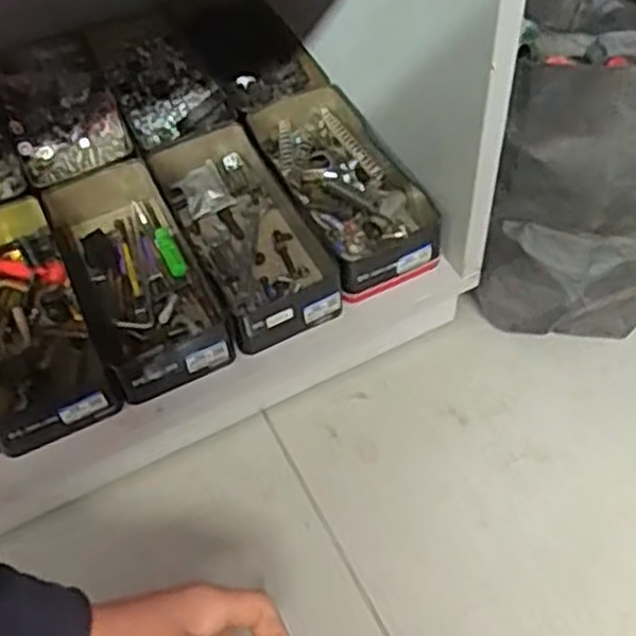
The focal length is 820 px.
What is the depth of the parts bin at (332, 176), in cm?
67.1
